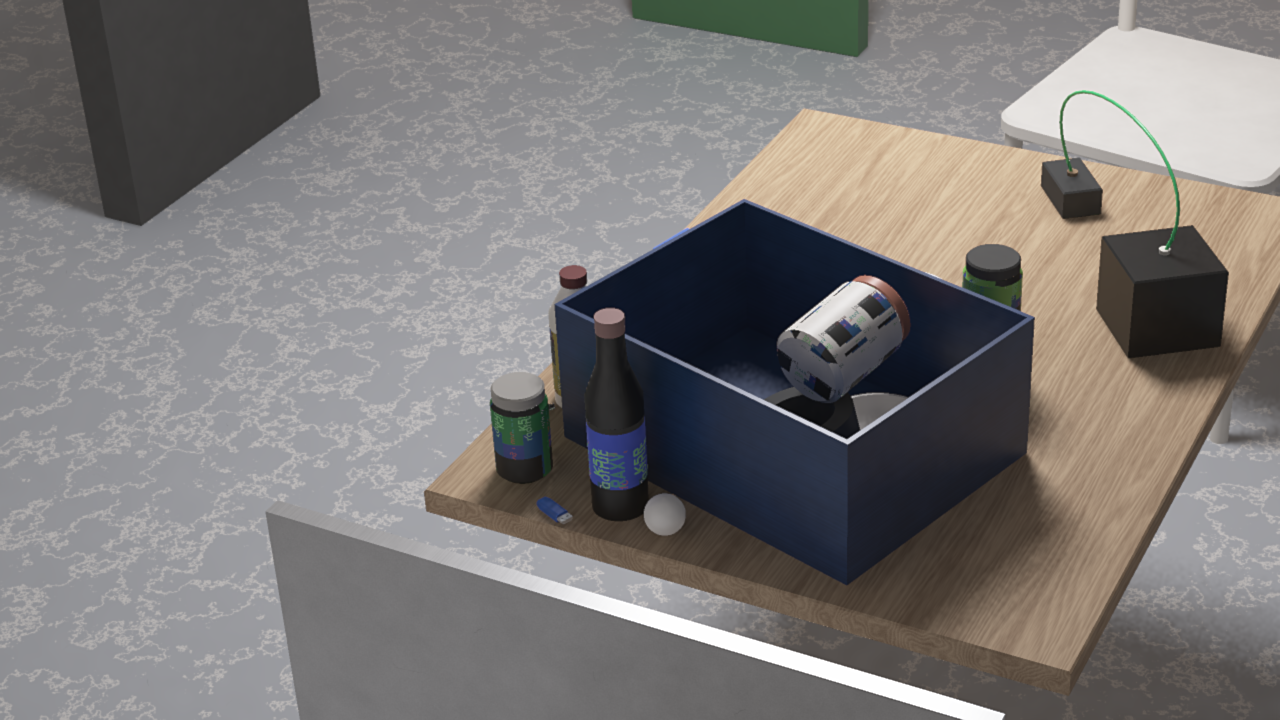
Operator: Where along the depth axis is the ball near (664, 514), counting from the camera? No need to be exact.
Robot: Close to 229 centimetres.
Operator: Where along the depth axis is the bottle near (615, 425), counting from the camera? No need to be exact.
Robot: Close to 228 centimetres.
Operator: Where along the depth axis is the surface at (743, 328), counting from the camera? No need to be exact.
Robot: Close to 264 centimetres.
